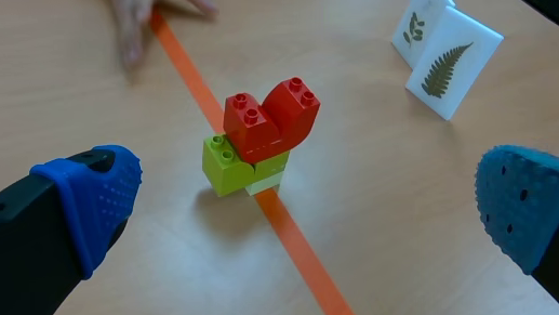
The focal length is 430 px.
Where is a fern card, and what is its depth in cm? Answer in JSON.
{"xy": [462, 44], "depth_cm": 42.9}
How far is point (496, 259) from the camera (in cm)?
36.7
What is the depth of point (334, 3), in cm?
58.1
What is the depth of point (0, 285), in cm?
7.0
